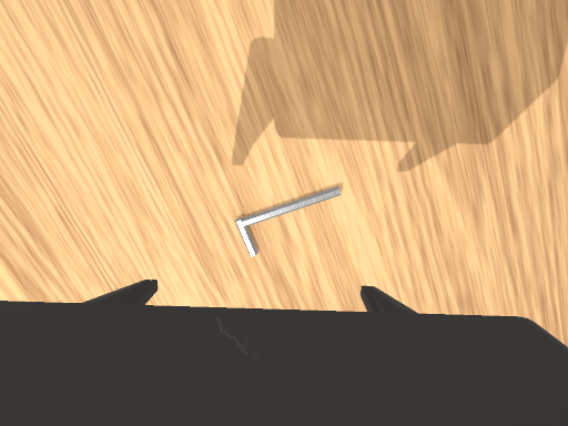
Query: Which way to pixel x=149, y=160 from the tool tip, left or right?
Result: left
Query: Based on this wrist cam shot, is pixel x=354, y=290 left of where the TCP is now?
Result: no
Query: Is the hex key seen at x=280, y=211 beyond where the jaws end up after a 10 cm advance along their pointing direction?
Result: no
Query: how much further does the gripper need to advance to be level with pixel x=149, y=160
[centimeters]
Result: 5 cm
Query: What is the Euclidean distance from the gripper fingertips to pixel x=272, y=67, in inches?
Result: 4 in
